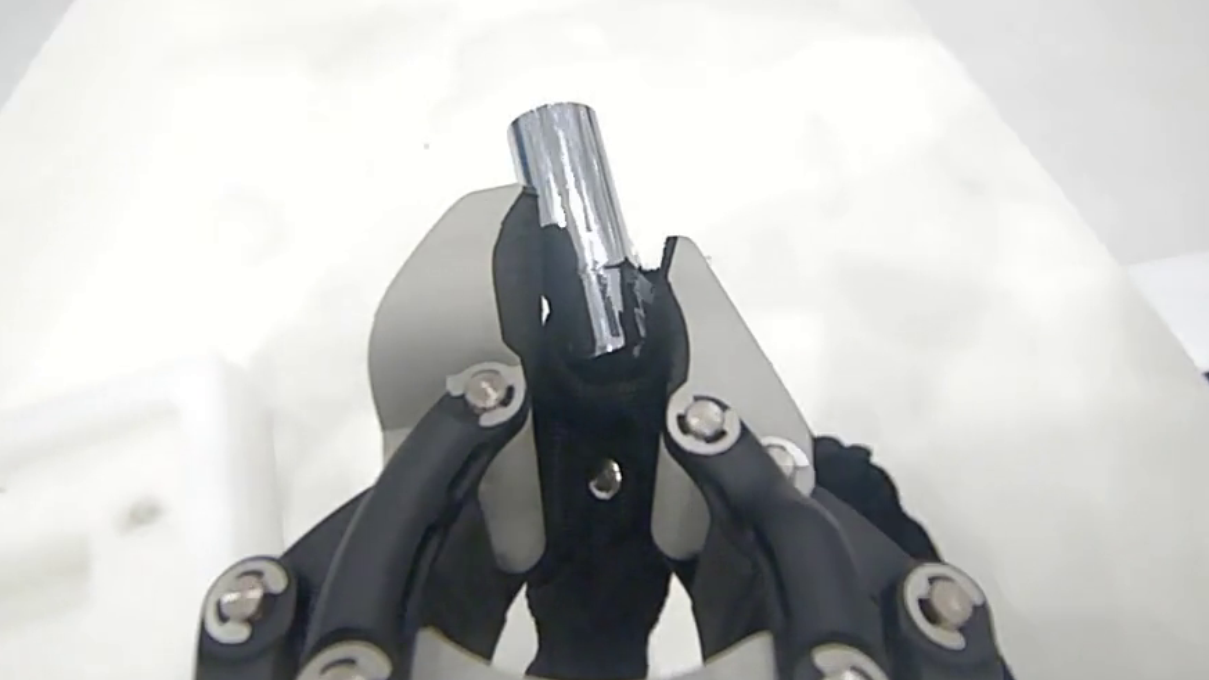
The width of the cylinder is 15 millimeters.
